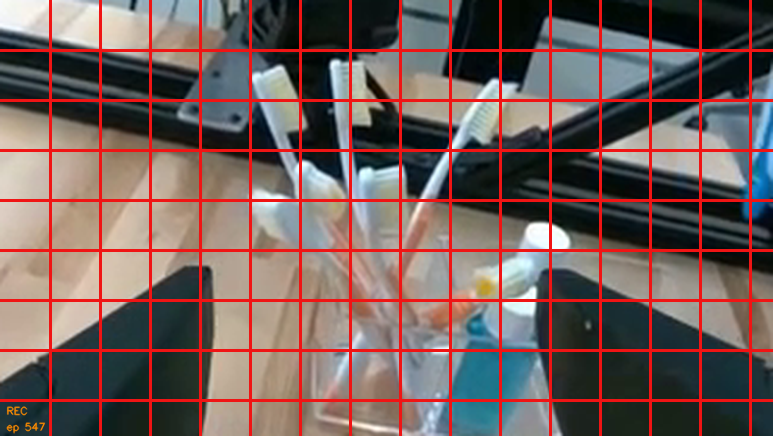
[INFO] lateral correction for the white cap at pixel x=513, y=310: Right
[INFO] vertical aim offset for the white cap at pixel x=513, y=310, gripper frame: Down by 12 cm
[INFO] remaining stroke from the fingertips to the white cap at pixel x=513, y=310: 20 cm
